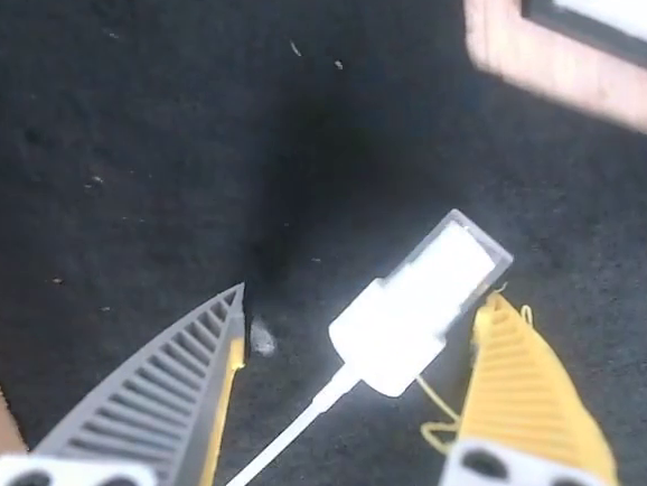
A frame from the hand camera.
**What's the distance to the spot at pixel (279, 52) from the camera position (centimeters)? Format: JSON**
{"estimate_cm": 12.1}

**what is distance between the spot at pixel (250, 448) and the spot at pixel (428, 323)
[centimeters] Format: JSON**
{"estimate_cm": 7.7}

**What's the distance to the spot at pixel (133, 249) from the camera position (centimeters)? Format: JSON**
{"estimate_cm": 14.1}

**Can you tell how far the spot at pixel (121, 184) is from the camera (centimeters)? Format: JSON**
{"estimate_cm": 13.7}

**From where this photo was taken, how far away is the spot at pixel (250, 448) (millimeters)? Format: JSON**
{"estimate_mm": 162}

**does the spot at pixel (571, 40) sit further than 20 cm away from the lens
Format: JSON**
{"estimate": false}

